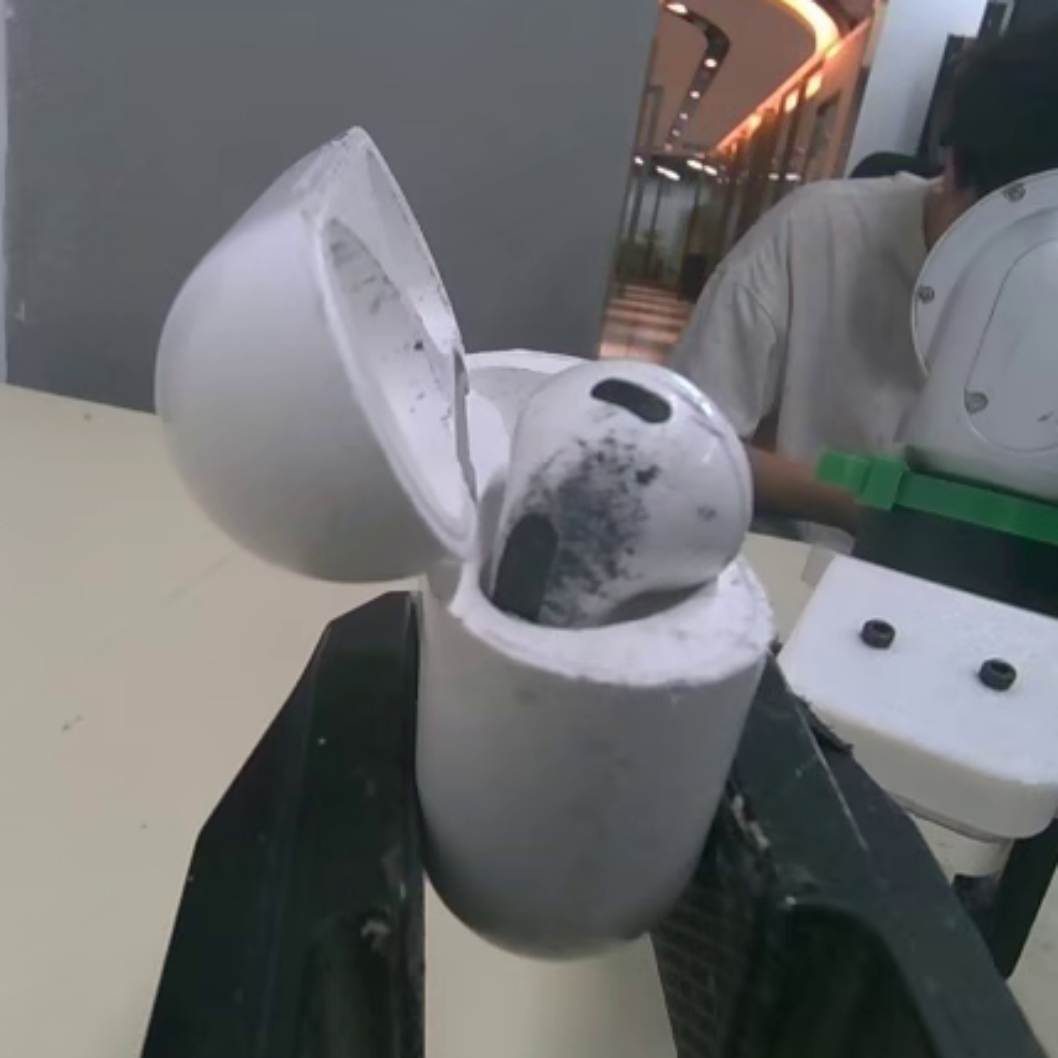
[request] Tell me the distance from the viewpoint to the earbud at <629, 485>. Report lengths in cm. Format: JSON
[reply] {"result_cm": 5.8}
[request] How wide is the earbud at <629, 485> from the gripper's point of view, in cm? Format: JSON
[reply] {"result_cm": 1.5}
